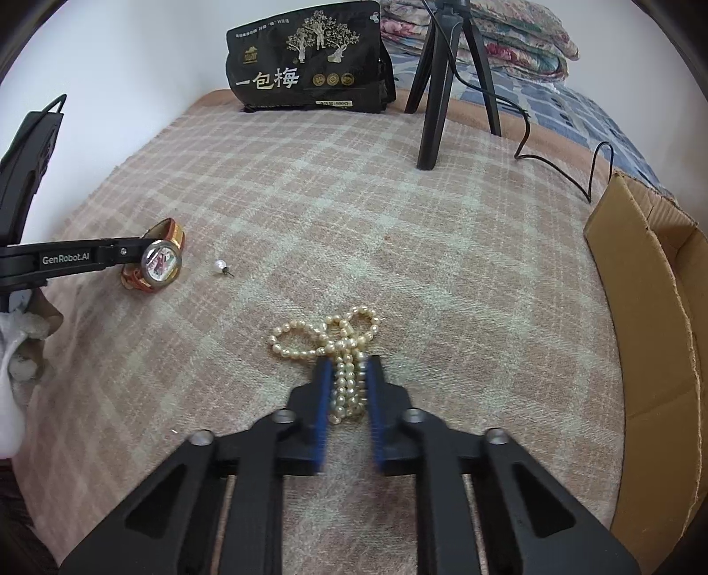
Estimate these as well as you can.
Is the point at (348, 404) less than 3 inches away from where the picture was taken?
no
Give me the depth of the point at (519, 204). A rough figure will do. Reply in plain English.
The estimated depth of the point at (519, 204) from the camera is 7 inches.
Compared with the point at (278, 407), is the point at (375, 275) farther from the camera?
yes
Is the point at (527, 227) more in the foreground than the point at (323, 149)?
yes
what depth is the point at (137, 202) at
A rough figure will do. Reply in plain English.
The point at (137, 202) lies at roughly 9 inches from the camera.
